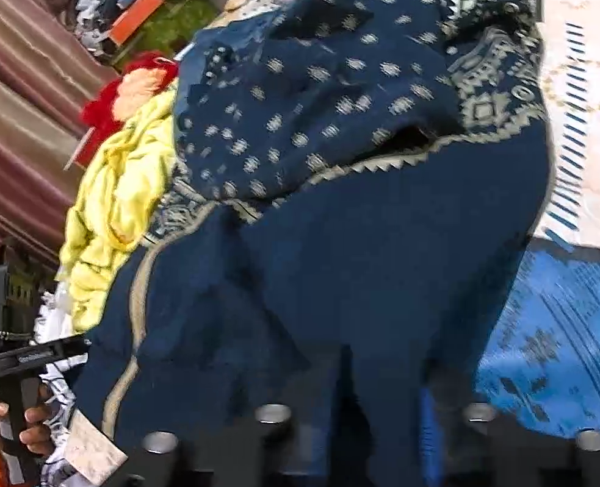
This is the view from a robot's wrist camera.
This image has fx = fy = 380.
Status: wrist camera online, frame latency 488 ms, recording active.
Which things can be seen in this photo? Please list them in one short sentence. The photo shows several pieces of fabric, a draped curtain-like cloth, some fingers at the left edge, and dark gripper parts with round metallic fittings.
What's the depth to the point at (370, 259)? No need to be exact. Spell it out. Fourteen centimetres.
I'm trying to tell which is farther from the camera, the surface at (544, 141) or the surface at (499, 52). The surface at (499, 52).
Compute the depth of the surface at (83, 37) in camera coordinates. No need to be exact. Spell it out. One hundred fifty-nine centimetres.
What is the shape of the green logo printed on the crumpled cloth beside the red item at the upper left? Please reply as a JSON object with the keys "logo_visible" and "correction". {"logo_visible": false, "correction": "No green logo is visible on the crumpled cloth beside the red item; the cloth appears plain yellow."}
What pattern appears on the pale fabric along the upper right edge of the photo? The pale fabric bears a column of short, slanted dark blue stripes.
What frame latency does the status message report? The reported frame latency is 488 ms.
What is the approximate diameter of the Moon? The Moon is approximately 3,474 kilometres in diameter.
